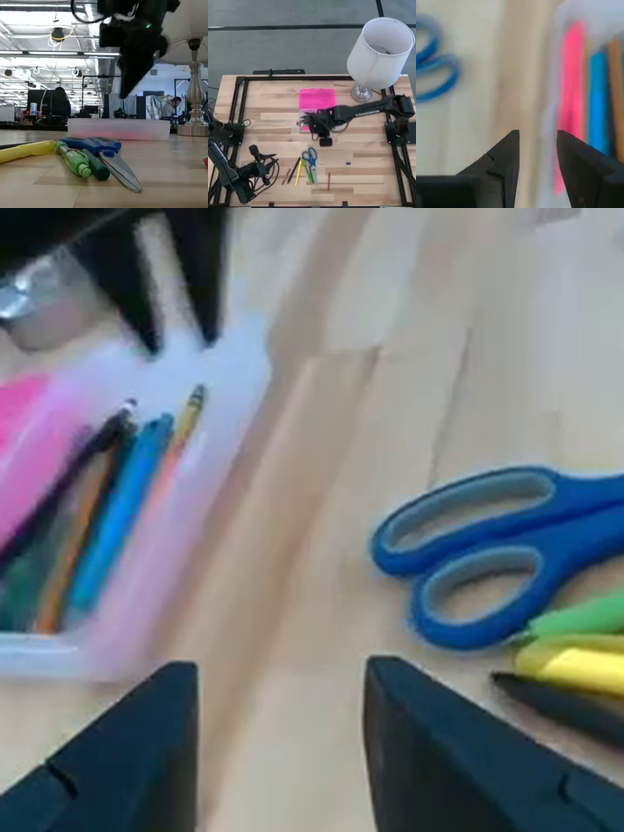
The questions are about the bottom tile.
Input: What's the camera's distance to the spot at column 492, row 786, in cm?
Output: I'd estimate 7.2 cm.
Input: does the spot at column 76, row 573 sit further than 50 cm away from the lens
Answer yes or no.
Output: no
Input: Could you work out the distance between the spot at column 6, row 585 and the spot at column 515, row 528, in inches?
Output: About 9.3 in, straight-line.
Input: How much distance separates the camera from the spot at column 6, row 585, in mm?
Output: That's 392 mm.
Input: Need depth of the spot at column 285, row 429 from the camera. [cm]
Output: The camera is 41.6 cm from the spot at column 285, row 429.
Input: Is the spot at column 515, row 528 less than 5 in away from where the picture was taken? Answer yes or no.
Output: no
